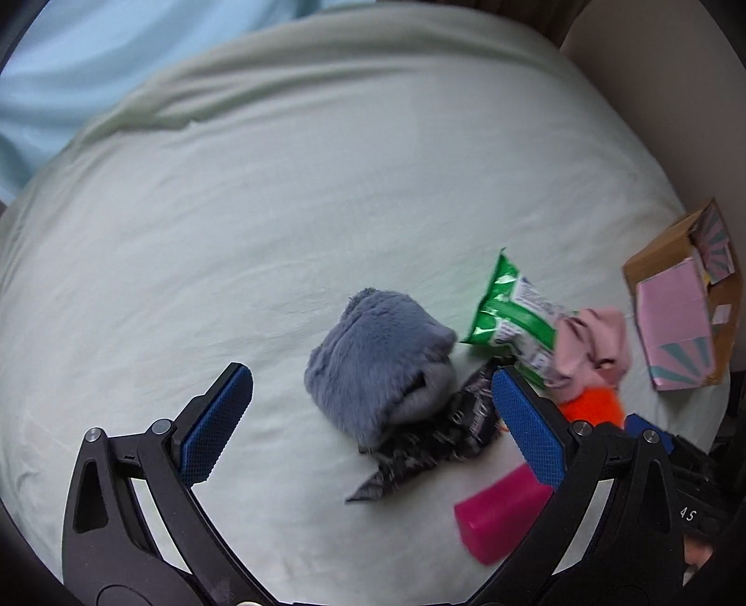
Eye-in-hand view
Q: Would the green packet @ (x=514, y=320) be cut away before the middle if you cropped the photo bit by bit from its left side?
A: no
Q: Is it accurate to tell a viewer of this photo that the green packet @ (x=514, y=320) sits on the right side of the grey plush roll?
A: yes
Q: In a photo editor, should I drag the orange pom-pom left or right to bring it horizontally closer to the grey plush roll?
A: left
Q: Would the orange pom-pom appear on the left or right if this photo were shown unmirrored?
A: right
